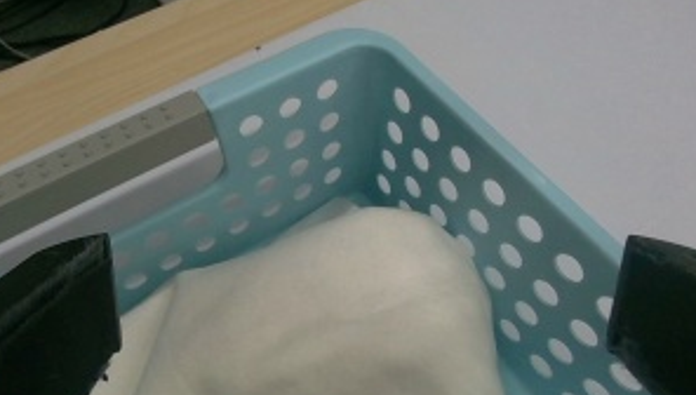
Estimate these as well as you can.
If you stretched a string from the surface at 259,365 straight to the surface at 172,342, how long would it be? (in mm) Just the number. 33
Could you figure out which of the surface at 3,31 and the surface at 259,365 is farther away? surface at 3,31
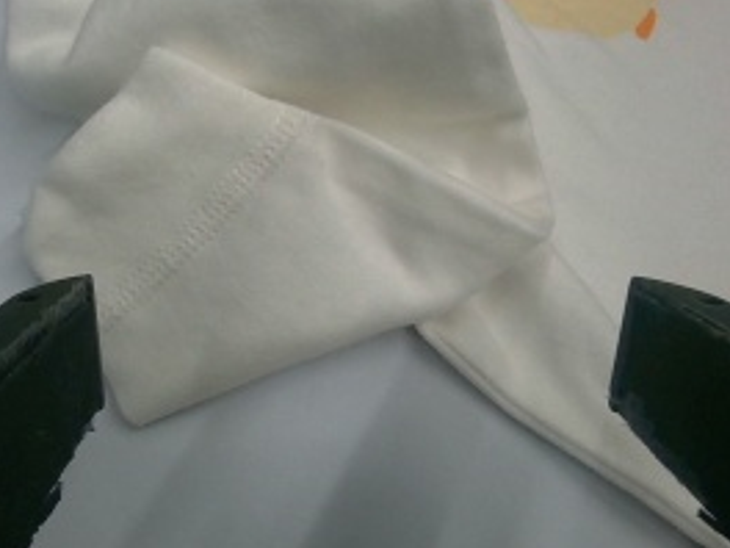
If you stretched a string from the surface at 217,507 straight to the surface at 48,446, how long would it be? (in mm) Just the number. 60
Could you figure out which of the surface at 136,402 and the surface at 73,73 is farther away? surface at 73,73
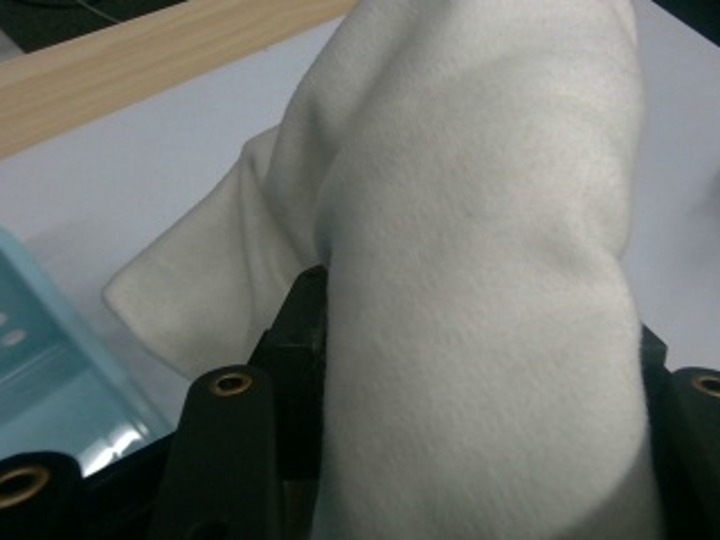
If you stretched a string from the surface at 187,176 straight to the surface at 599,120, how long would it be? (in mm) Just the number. 266
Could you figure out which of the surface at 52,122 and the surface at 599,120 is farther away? surface at 52,122
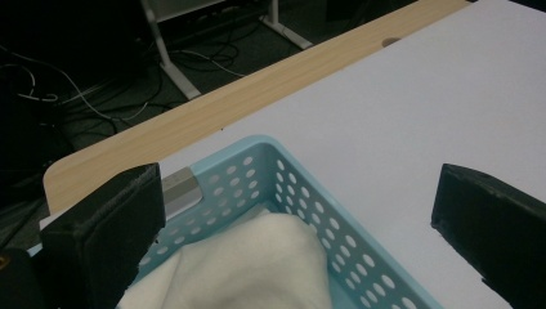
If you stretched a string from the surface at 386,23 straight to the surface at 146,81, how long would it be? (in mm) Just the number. 1403
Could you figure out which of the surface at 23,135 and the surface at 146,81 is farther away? surface at 146,81
